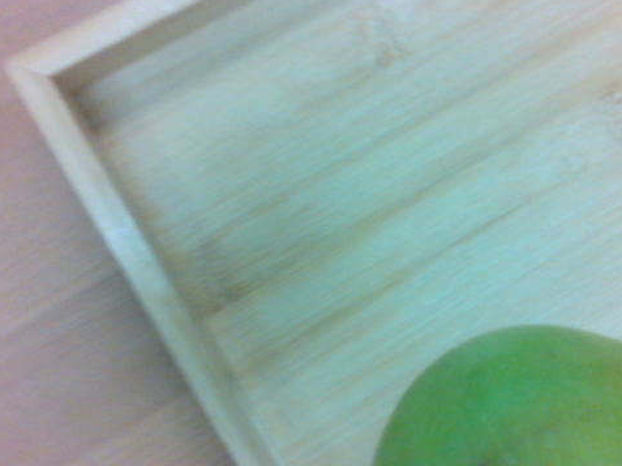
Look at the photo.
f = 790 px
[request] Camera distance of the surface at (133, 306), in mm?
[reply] around 220 millimetres
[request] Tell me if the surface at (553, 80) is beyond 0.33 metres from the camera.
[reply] nope
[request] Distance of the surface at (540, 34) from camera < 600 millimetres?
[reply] yep
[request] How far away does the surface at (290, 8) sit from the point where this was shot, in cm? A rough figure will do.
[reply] around 23 centimetres
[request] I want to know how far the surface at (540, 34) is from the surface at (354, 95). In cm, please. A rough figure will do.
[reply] around 6 centimetres
